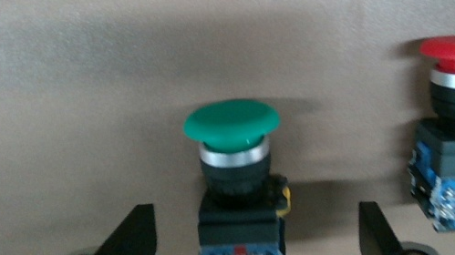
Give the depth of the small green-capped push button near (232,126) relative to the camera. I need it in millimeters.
The small green-capped push button near (232,126) sits about 136mm away.

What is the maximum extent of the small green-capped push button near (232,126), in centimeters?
Probably 4.0cm.

